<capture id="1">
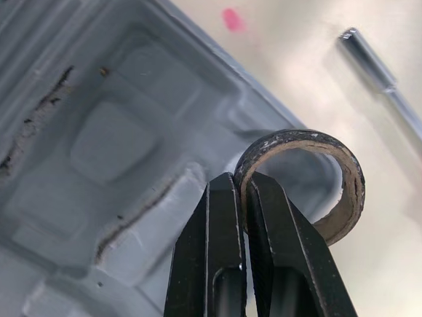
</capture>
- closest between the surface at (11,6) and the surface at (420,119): the surface at (11,6)
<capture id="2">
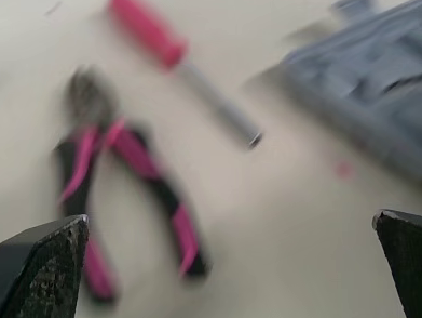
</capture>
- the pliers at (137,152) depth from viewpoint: 21.5 centimeters
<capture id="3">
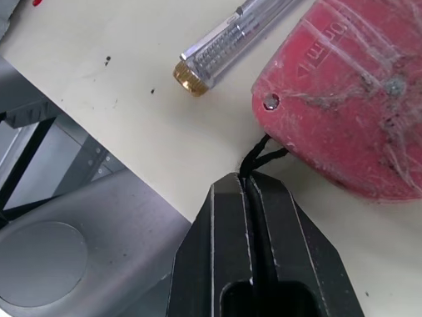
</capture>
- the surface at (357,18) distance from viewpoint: 7.9 centimeters
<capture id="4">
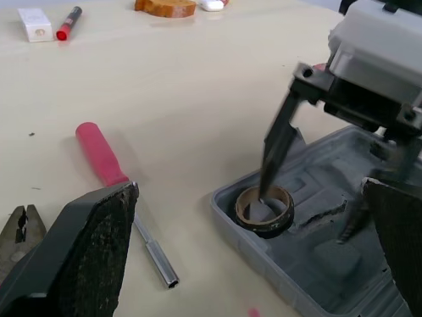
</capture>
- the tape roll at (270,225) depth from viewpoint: 22.7 centimeters
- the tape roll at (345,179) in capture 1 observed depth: 8.9 centimeters
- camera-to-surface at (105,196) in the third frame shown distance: 23.8 centimeters
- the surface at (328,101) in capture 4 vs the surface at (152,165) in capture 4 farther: the surface at (152,165) in capture 4
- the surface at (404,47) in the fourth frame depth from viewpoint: 11.8 centimeters
